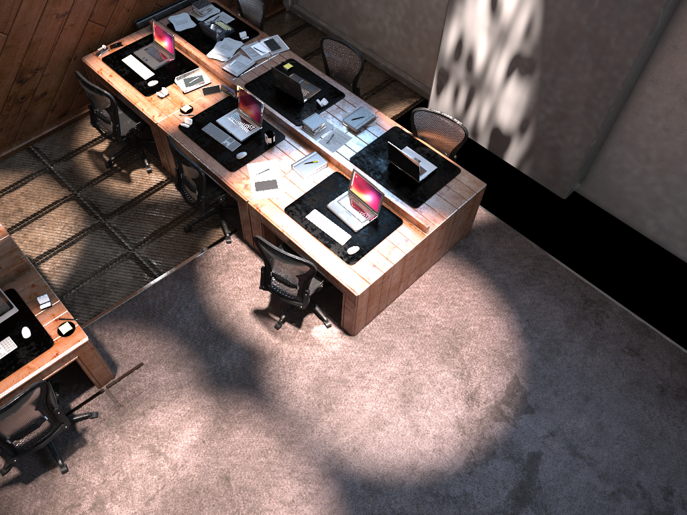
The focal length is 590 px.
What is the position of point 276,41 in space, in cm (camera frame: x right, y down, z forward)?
(-74, -240, 662)

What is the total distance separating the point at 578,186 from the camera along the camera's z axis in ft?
20.9

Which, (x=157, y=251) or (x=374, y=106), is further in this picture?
(x=374, y=106)

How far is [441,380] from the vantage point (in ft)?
17.0

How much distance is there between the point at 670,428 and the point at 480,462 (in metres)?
1.68

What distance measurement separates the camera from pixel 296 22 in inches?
318

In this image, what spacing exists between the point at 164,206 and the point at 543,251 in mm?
3915

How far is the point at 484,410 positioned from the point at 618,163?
2.85 m

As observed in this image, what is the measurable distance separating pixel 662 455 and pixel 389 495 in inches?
89.7

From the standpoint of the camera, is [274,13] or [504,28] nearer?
[504,28]

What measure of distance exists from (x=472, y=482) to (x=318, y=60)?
5390 millimetres

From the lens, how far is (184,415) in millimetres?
4931

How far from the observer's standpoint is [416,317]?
5535mm

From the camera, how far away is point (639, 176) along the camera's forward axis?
19.1 ft

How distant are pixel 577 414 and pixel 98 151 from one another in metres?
5.55

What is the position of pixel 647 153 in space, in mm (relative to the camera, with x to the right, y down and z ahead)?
(2872, -981, 5629)

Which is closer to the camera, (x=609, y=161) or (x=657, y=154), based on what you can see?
(x=657, y=154)

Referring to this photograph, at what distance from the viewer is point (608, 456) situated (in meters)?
4.85

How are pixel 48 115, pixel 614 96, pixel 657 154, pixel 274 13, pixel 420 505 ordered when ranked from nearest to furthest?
pixel 420 505, pixel 614 96, pixel 657 154, pixel 48 115, pixel 274 13

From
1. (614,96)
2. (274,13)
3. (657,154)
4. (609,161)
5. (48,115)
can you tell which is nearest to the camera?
(614,96)

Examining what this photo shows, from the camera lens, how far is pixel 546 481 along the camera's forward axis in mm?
4732

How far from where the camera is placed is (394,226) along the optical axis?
5201 mm

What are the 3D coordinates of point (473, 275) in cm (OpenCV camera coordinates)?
(127, 17, 582)
